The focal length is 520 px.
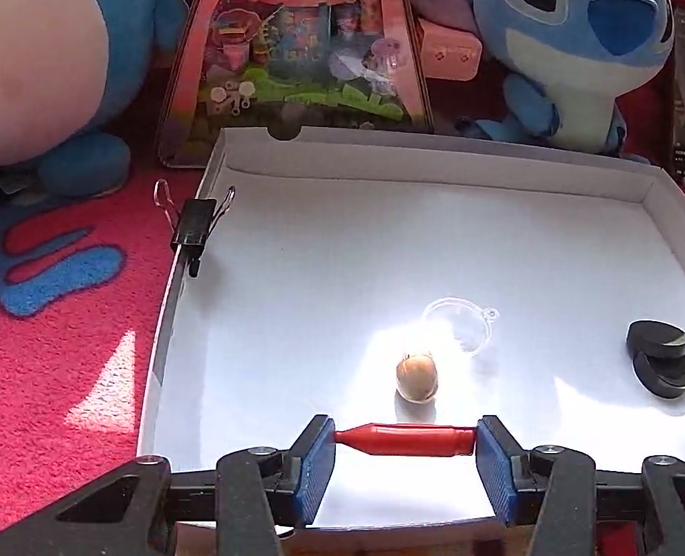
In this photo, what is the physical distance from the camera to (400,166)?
1.024 feet

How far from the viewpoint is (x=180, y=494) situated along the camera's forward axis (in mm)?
93

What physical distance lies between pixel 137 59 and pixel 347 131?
0.446 ft

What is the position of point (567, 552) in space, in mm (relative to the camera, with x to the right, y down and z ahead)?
(31, 39, 60)

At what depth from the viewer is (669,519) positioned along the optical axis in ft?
0.205

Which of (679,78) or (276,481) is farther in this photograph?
(679,78)

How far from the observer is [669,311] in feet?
0.846

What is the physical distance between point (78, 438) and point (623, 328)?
268 millimetres

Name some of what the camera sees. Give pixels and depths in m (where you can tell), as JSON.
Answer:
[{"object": "white box", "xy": [433, 158], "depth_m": 0.310}, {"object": "brown nut", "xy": [417, 377], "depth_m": 0.201}, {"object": "clear half-shell", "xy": [458, 320]}]

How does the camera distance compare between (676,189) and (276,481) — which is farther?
(676,189)

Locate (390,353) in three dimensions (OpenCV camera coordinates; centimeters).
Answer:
(2.1, 3.3, 22.5)

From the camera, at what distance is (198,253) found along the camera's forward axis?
0.729 feet

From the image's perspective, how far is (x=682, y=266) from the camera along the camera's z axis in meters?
0.287

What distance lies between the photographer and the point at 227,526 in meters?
0.073

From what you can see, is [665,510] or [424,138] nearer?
[665,510]

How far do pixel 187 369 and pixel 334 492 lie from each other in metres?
0.076

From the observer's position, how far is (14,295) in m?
0.229

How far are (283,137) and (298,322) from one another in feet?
0.417
